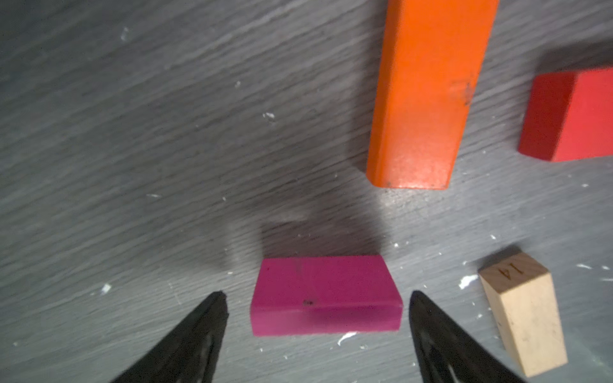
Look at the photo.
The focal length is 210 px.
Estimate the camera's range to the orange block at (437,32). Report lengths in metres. 0.062 metres.
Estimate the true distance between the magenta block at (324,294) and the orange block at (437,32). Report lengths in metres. 0.093 metres.
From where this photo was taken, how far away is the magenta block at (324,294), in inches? 3.4 inches.
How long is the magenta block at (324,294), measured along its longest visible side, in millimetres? 59 millimetres.
